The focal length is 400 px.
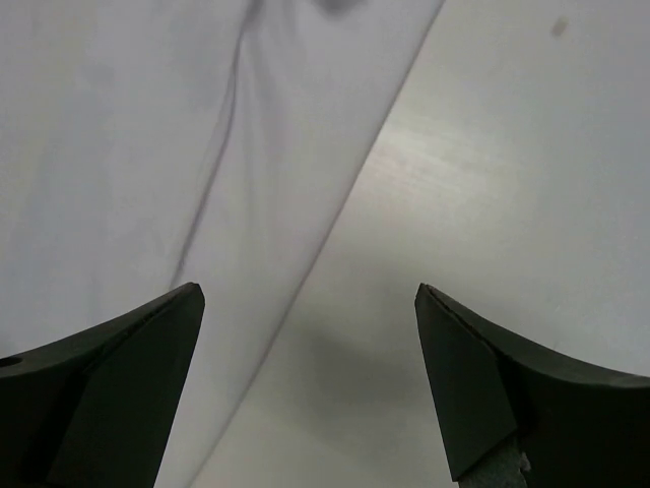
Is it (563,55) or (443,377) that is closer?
(443,377)

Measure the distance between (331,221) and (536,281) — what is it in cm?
12.6

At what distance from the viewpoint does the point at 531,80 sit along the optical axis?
0.22 meters

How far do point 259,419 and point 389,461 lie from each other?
0.09 meters

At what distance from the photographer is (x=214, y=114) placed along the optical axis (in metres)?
0.26

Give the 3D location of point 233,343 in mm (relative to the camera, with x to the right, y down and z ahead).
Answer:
(-62, 63, 268)

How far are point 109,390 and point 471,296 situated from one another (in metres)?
0.20

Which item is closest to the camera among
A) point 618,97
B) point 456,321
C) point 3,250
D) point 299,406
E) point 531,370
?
point 531,370

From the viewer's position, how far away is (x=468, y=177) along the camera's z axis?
0.762 feet

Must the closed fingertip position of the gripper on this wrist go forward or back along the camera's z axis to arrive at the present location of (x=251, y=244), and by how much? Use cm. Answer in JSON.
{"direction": "forward", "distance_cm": 11.1}

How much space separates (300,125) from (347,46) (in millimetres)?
55

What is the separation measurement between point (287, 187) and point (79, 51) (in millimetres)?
178

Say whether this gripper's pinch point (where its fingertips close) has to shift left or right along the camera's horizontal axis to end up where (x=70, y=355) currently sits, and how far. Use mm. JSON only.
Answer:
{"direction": "left", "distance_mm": 45}

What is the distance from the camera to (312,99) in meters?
0.25

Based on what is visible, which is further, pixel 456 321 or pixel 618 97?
pixel 618 97

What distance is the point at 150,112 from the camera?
267mm

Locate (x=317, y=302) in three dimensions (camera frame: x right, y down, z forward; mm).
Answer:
(-5, 33, 255)

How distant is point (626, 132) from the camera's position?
21.5 cm

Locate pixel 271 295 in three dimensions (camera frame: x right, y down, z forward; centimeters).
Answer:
(-3.5, 3.0, 26.1)

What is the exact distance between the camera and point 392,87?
236 mm

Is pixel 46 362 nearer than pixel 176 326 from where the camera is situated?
Yes

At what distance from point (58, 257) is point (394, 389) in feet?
0.84

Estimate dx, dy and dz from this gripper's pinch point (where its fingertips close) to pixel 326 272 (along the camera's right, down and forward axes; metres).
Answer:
(0.007, -0.002, 0.103)

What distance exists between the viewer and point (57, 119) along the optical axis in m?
0.28

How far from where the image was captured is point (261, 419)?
0.27m

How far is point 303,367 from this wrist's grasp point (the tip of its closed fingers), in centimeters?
12.6

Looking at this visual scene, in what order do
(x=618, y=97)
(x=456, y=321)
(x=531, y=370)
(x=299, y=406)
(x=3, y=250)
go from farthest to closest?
1. (x=3, y=250)
2. (x=299, y=406)
3. (x=618, y=97)
4. (x=456, y=321)
5. (x=531, y=370)
